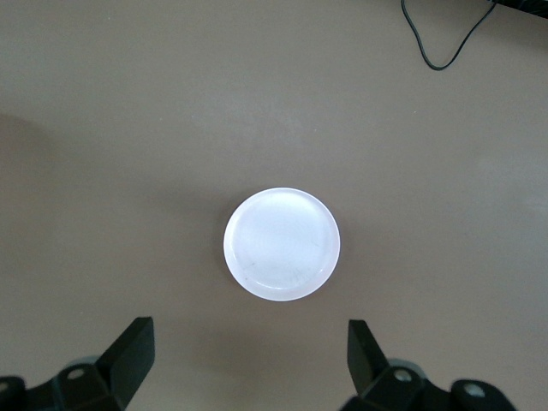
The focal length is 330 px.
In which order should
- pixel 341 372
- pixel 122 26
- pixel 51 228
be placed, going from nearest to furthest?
1. pixel 122 26
2. pixel 51 228
3. pixel 341 372

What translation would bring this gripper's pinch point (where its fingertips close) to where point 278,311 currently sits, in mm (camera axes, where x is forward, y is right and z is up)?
(397, 15, -117)

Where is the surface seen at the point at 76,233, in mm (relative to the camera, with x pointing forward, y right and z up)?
(535, -324, -43)

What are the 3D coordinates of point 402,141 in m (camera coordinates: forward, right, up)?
(0.530, 0.202, 0.105)

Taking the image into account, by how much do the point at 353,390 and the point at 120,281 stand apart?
0.445 metres

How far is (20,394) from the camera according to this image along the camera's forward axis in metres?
0.101

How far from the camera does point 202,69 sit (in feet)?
1.666

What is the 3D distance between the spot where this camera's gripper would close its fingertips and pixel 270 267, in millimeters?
383

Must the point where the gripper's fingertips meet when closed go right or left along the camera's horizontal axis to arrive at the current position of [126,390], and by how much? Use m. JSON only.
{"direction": "left", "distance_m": 0.045}

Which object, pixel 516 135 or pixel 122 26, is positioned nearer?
pixel 122 26

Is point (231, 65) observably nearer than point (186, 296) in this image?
Yes

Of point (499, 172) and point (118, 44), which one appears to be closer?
point (118, 44)

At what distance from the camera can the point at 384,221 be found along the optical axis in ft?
1.791

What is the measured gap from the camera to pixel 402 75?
1.696ft

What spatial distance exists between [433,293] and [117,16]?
2.209ft

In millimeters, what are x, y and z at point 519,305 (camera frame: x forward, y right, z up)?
(572, 424, -171)

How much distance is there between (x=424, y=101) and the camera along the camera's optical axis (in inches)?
20.59

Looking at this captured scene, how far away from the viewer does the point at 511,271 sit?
564mm

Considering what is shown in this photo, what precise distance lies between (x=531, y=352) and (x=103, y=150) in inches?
31.78

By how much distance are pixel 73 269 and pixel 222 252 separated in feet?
0.813

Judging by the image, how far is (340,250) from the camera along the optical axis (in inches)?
21.65

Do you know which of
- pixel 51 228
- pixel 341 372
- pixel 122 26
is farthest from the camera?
pixel 341 372

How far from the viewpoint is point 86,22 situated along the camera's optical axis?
19.48 inches

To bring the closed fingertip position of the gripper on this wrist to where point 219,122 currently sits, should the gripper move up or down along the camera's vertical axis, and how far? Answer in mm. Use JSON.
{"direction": "up", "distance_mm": 191}

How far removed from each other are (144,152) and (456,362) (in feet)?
2.110

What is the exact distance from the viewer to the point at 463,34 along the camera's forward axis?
511mm

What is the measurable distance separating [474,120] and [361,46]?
0.217 meters
